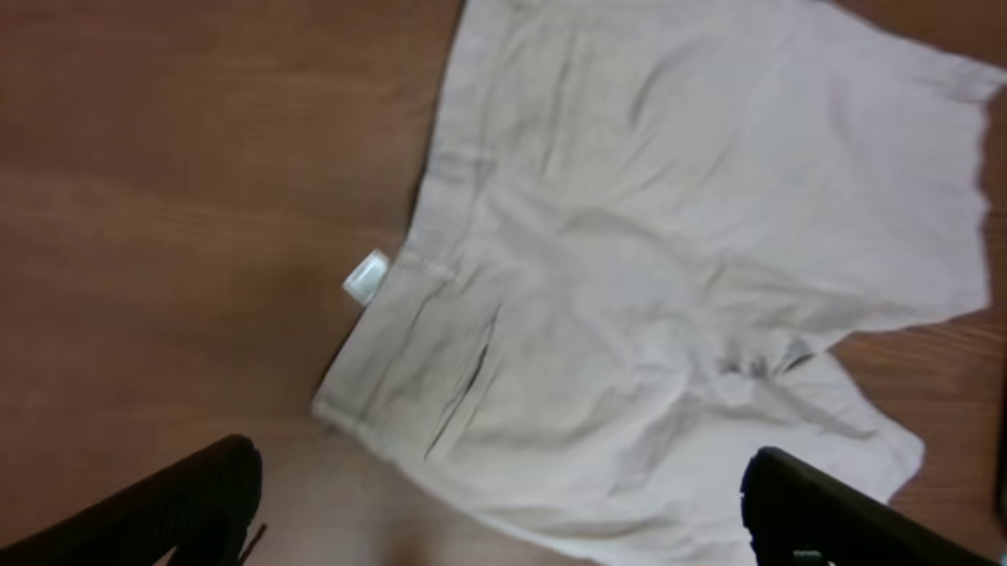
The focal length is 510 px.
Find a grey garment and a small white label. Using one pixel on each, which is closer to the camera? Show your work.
Grey garment: at (700, 206), depth: about 46.5 cm
Small white label: at (362, 283), depth: about 41.7 cm
Comparison: 41.7 < 46.5
Closer to the camera: small white label
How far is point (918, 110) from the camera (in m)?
0.501
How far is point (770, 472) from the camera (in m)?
0.087
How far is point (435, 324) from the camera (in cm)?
42.7
